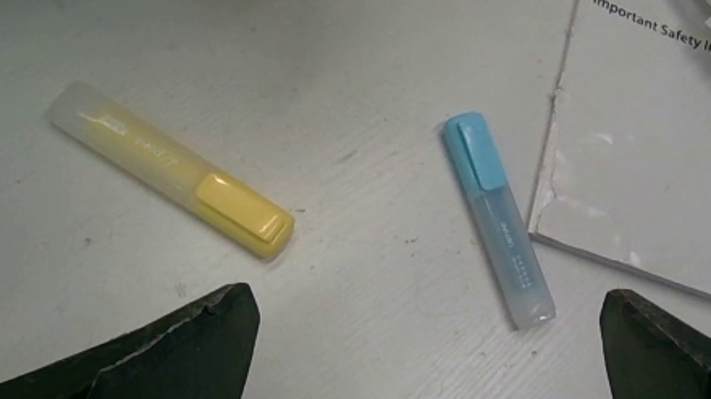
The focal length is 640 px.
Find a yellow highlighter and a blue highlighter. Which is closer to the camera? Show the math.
Yellow highlighter: pixel (172, 168), depth: about 28.5 cm
Blue highlighter: pixel (496, 220), depth: about 32.8 cm
Compare the depths: 28.5 < 32.8
Closer: yellow highlighter
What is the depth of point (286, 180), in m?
0.313
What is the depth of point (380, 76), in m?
0.341
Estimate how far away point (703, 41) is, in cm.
40.7
